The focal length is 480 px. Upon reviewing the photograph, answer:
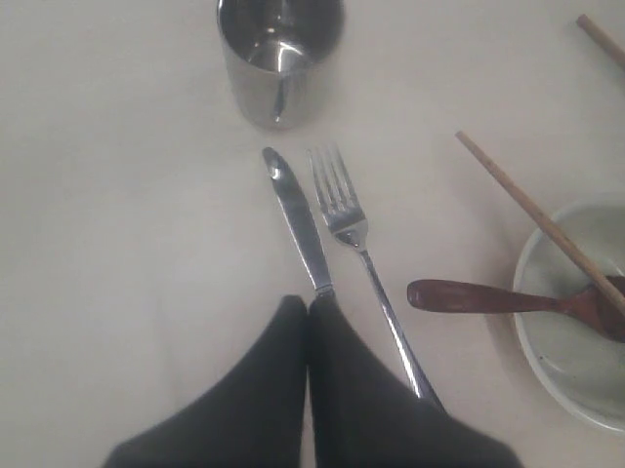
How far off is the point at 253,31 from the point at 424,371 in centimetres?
23.4

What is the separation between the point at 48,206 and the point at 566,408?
12.75 inches

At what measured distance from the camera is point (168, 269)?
0.999ft

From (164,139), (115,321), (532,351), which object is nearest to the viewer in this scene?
(532,351)

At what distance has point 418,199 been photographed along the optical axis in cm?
32.9

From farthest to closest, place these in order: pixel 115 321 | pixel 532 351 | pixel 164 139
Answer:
pixel 164 139 > pixel 115 321 > pixel 532 351

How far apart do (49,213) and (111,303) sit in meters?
0.07

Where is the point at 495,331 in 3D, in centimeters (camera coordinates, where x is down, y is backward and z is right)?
(7.6, -30.8, 11.7)

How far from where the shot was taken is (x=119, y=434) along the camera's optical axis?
27.7cm

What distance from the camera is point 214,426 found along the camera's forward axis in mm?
61

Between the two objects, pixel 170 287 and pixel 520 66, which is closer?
pixel 170 287

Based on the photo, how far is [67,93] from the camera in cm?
33.2

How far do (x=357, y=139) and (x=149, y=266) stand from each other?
163mm

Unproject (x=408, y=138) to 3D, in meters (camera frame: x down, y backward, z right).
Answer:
(-0.052, -0.340, 0.069)

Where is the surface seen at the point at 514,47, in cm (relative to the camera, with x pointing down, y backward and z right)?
(-12.4, -36.5, 15.3)

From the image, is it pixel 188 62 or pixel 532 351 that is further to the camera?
pixel 188 62

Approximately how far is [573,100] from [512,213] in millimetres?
103

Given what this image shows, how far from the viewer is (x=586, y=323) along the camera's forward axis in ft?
0.96

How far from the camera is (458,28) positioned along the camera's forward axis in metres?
0.37

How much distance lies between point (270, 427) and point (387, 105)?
31.0 centimetres

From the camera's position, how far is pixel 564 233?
0.29 m

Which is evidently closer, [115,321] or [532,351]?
[532,351]

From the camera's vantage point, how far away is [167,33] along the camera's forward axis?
0.35m
